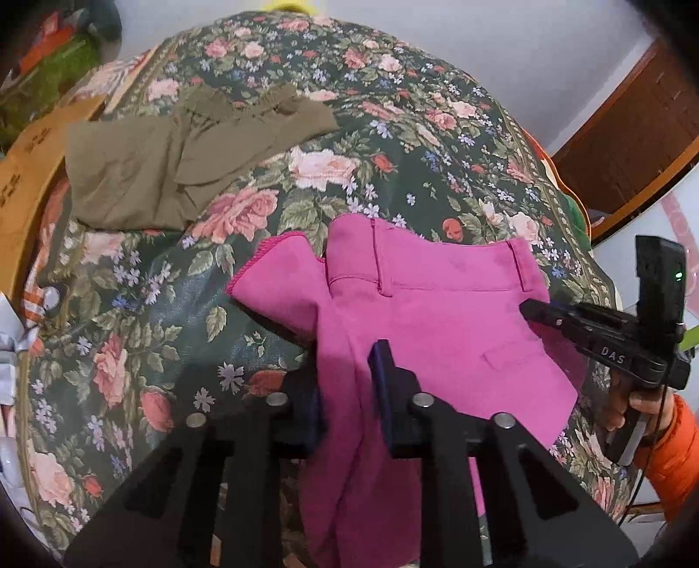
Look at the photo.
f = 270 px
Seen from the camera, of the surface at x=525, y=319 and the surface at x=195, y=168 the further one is the surface at x=195, y=168.
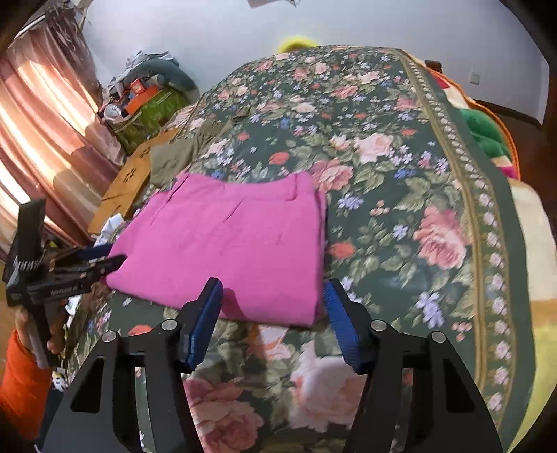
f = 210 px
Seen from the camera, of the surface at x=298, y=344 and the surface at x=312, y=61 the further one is the surface at x=312, y=61.
